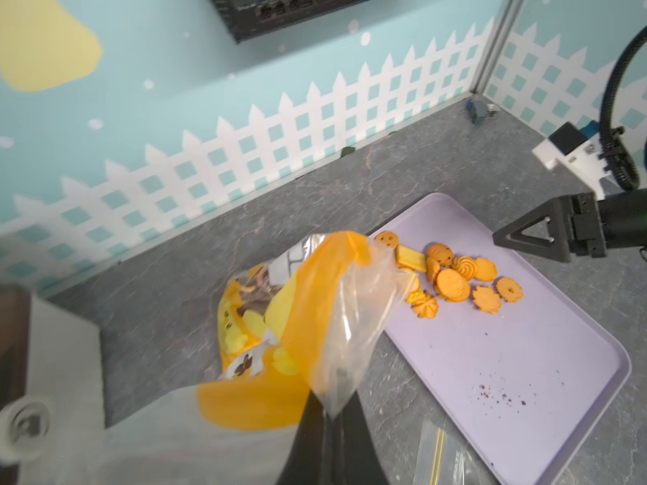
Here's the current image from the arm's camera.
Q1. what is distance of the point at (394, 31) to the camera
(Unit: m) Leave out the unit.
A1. 0.518

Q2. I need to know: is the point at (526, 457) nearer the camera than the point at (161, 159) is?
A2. Yep

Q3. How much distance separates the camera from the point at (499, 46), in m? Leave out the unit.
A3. 0.657

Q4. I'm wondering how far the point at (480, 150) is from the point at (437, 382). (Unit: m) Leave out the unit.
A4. 0.488

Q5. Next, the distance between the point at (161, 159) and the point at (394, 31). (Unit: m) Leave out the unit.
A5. 0.486

